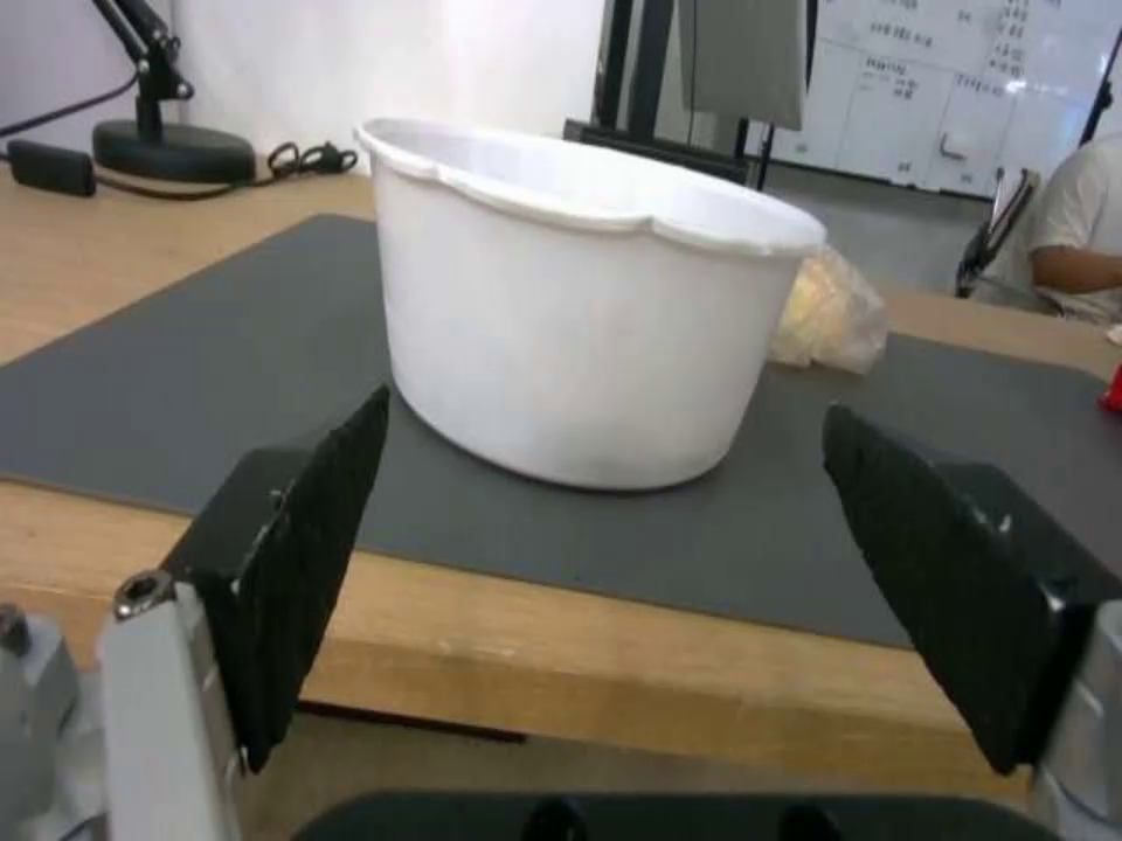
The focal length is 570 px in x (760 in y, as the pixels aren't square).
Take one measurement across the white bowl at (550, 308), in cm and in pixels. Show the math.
Real size: about 17.3 cm
Opposite edges: (381, 268), (764, 359)
Size in pixels = sqrt((764 - 381)^2 + (359 - 268)^2) = 394 px
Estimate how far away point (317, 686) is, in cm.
20.1
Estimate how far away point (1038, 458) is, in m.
0.38
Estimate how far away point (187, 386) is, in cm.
26.9
